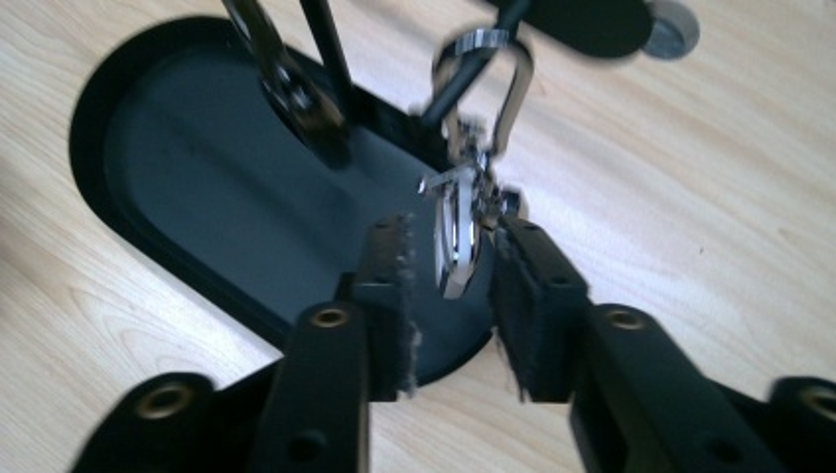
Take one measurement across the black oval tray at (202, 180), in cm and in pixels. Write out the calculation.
Real size: about 29.7 cm
Edges: (106, 64), (487, 337)
Size in the image = sqrt((487 - 106)^2 + (337 - 64)^2) = 469 px
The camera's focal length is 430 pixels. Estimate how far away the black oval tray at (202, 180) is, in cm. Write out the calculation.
Depth = focal length * real size / size in the image = 430 * 29.7 / 469 = 27.2 cm
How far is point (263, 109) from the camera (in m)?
0.29
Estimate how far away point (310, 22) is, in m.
0.19
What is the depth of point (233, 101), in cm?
29.3
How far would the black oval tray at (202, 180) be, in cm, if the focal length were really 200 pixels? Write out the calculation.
Depth = focal length * real size / size in the image = 200 * 29.7 / 469 = 12.7 cm
